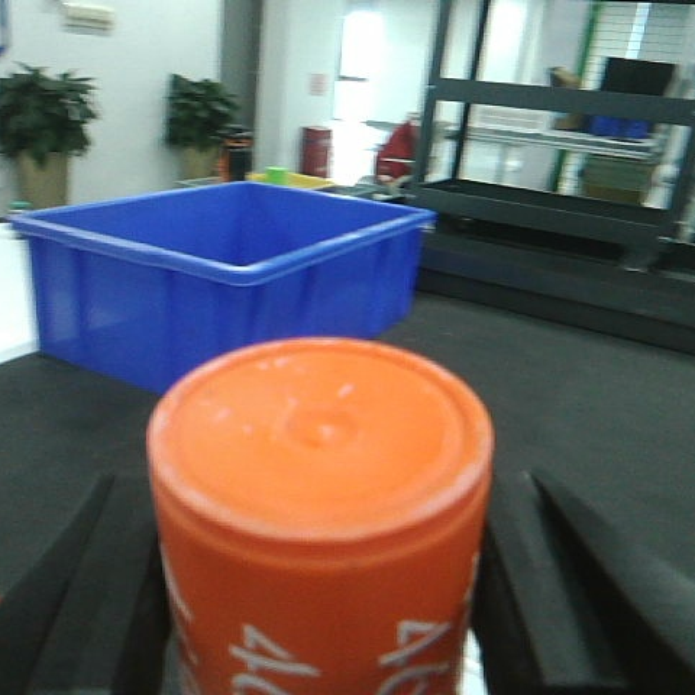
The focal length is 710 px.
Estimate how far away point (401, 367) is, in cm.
10.6
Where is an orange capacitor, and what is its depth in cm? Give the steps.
Position in the image: (319, 436)
Endpoints: (157, 516), (485, 516)
Size in pixels = 485 − 157 = 328 px
Physical size ≈ 4.0 cm
Distance from the camera = focal length × physical size / size in pixels = 710 × 4.0 / 328 = 8.7 cm
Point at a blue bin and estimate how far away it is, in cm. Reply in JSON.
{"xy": [226, 283], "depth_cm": 67.0}
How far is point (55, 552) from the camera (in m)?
0.09
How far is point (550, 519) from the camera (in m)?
0.10
